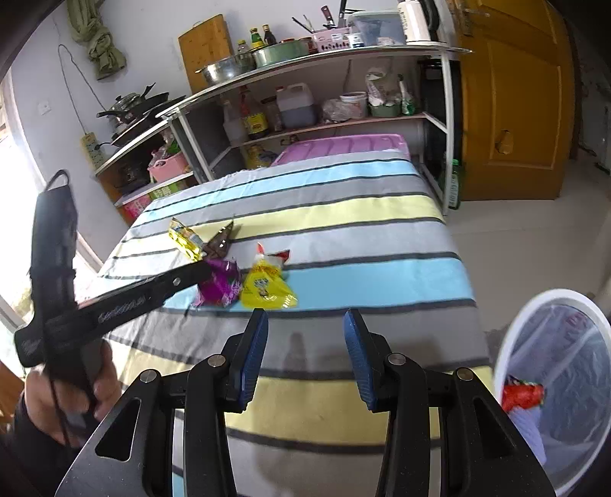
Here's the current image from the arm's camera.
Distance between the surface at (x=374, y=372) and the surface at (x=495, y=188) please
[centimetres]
About 126.3 cm.
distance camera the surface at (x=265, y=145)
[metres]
About 1.137 m.
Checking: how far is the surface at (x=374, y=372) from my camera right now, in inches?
It's about 2.8 in away.
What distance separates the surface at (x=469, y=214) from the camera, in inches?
34.8 in or so.
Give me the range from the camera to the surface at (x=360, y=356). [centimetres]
Looks like 8.5 cm.
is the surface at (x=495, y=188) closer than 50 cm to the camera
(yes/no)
No
